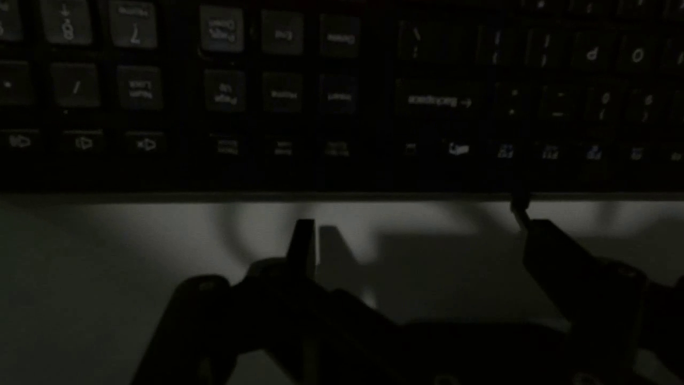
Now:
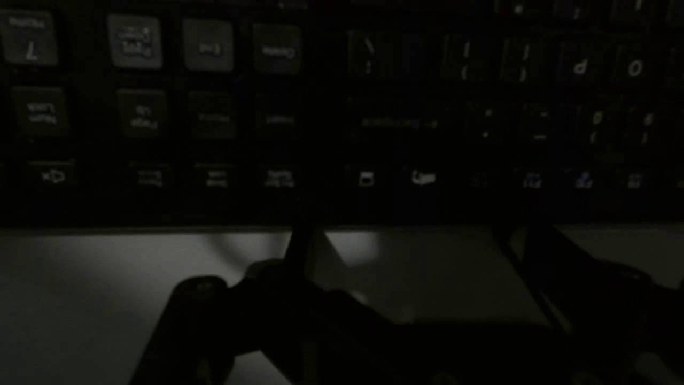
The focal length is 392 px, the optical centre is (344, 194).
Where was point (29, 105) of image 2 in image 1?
[130, 82]
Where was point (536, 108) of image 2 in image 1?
[554, 89]
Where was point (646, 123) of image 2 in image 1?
[647, 103]
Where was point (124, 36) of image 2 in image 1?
[213, 23]
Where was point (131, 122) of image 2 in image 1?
[215, 97]
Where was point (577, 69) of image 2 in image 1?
[589, 56]
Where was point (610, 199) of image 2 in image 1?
[616, 170]
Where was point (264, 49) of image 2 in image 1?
[328, 36]
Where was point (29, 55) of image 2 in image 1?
[133, 39]
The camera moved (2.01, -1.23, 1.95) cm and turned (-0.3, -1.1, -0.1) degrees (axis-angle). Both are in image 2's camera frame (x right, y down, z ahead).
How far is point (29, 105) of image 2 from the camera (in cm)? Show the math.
In image 1: (130, 82)
Lens distortion: small
Corrected for the turn = (130, 82) rotated by (0.3, 1.1, 0.1) degrees = (140, 81)
Disparity in x = 140 - 29 = 111 px
Pixels from centre = 140 - 344 = -204 px
Depth = (focal length × move right - pixels from centre × move ahead) / disparity = (392 × 2.01 - (-204) × 1.95) / 111 = (787.92 - (-397.8)) / 111 = 1185.72 / 111 = 10.7 cm
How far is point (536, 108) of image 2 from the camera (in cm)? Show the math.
In image 1: (554, 89)
Lens distortion: small
Corrected for the turn = (554, 89) rotated by (0.3, 1.1, 0.1) degrees = (564, 86)
Disparity in x = 564 - 536 = 28 px
Pixels from centre = 564 - 344 = 220 px
Depth = (focal length × move right - pixels from centre × move ahead) / disparity = (392 × 2.01 - 220 × 1.95) / 28 = (787.92 - 429) / 28 = 358.92 / 28 = 12.8 cm
